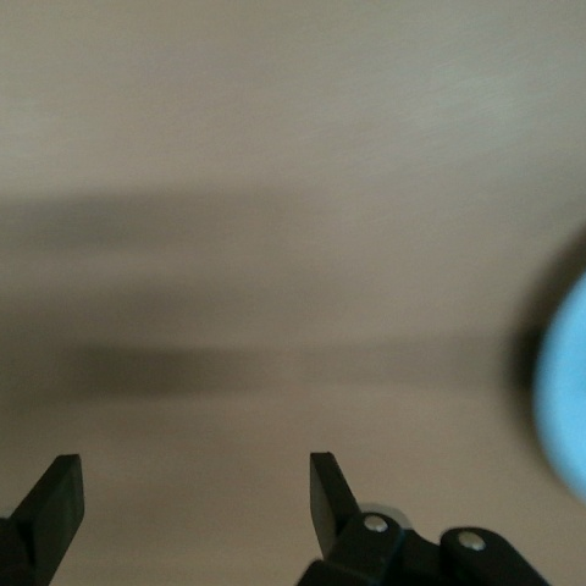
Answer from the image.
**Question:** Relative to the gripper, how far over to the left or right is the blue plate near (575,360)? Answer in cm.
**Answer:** 19.4 centimetres to the right

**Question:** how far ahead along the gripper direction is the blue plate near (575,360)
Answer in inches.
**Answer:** 3.2 inches

